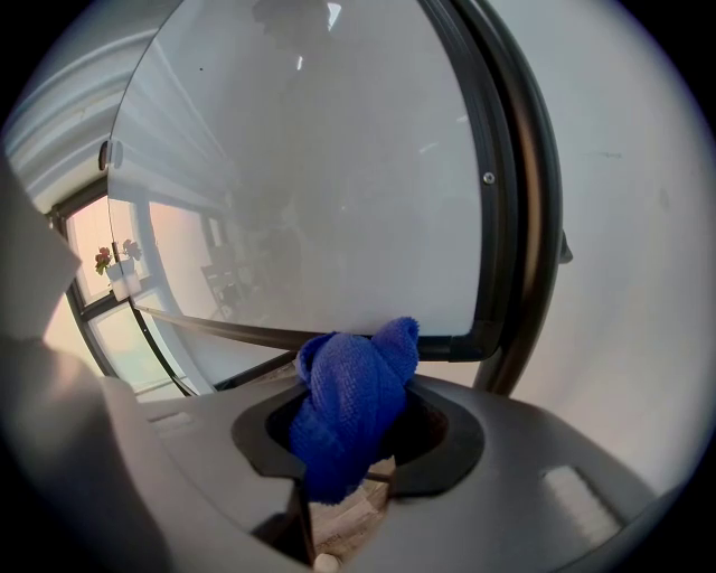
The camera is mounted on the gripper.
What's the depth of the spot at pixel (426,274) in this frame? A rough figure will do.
roughly 9 cm
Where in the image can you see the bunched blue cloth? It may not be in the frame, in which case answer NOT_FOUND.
(352,404)
